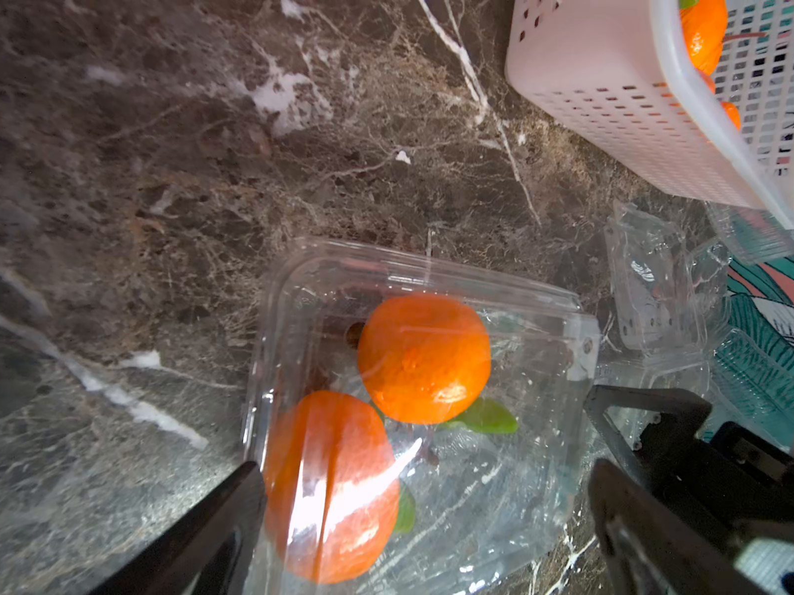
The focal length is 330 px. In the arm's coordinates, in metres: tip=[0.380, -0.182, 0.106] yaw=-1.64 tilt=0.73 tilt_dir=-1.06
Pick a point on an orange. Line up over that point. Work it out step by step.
Orange: at (423, 343)
Spot straight below the gripper: (316, 383)
Gap right in the image ≈ 0.030 m
Gap up in the image ≈ 0.024 m
Image right, in the arm's axes = (cos(yaw), sin(yaw)) = (cos(-1.64), sin(-1.64)) = (-0.069, -0.998)
Image up, in the arm's axes = (-sin(yaw), cos(yaw)) = (0.998, -0.069)
Move = gap right * image right + gap up * image up = 0.030 * (-0.069, -0.998) + 0.024 * (0.998, -0.069) = (0.022, -0.032) m
Goal = tip + move = (0.380, -0.182) + (0.022, -0.032) = (0.402, -0.214) m
Length of the move = sqrt(0.022^2 + (-0.032)^2) = 0.039 m
Already lined up (within 0.02 m)? 0.039 >= 0.02, so no
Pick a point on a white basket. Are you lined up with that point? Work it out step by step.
White basket: at (598, 58)
Spot straight below the gripper: (316, 383)
Gap right in the image ≈ 0.110 m
Gap up in the image ≈ 0.144 m
Image right, in the arm's axes = (cos(yaw), sin(yaw)) = (cos(-1.64), sin(-1.64)) = (-0.069, -0.998)
Image up, in the arm's axes = (-sin(yaw), cos(yaw)) = (0.998, -0.069)
Move = gap right * image right + gap up * image up = 0.110 * (-0.069, -0.998) + 0.144 * (0.998, -0.069) = (0.136, -0.120) m
Goal = tip + move = (0.380, -0.182) + (0.136, -0.120) = (0.516, -0.302) m
Length of the move = sqrt(0.136^2 + (-0.120)^2) = 0.181 m
Lined up (within 0.02 m)? 0.181 >= 0.02, so no
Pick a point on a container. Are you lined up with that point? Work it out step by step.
Container: at (489, 482)
Spot straight below the gripper: (316, 383)
Gap right in the image ≈ 0.129 m
Gap up in the image ≈ -0.102 m
Image right, in the arm's axes = (cos(yaw), sin(yaw)) = (cos(-1.64), sin(-1.64)) = (-0.069, -0.998)
Image up, in the arm's axes = (-sin(yaw), cos(yaw)) = (0.998, -0.069)
Move = gap right * image right + gap up * image up = 0.129 * (-0.069, -0.998) + (-0.102) * (0.998, -0.069) = (-0.111, -0.122) m
Goal = tip + move = (0.380, -0.182) + (-0.111, -0.122) = (0.269, -0.304) m
Length of the move = sqrt((-0.111)^2 + (-0.122)^2) = 0.165 m
Lined up (within 0.02 m)? 0.165 >= 0.02, so no
